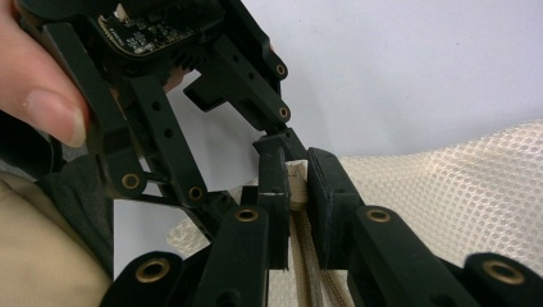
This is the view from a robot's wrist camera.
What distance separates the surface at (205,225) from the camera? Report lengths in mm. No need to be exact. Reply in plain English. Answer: Maybe 96 millimeters.
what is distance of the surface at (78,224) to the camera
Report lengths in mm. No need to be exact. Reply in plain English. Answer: 241 millimeters or so.
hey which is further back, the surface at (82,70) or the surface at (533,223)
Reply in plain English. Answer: I'd go with the surface at (533,223).
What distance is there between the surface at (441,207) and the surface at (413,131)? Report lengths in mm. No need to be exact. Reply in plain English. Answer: Somewhere around 55 millimeters.
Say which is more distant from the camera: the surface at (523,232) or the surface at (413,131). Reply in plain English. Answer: The farther one is the surface at (413,131).
